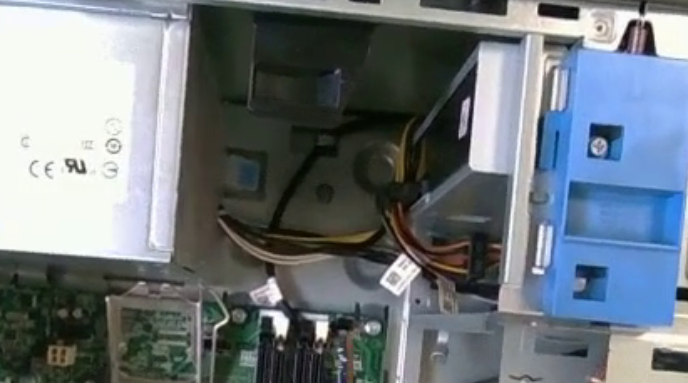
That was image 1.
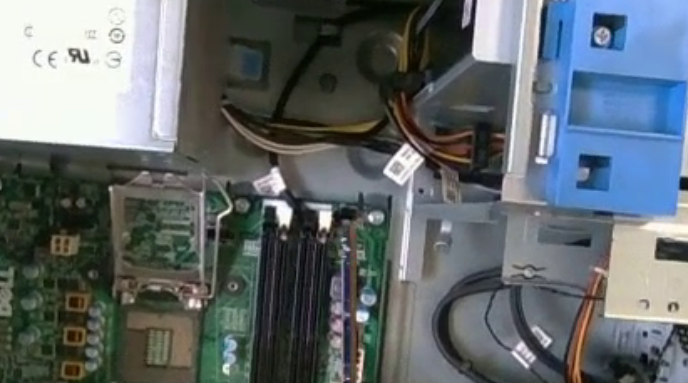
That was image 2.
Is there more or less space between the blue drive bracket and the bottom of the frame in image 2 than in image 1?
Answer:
more
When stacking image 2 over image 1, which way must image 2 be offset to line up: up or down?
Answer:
down
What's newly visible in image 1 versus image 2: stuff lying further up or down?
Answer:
up
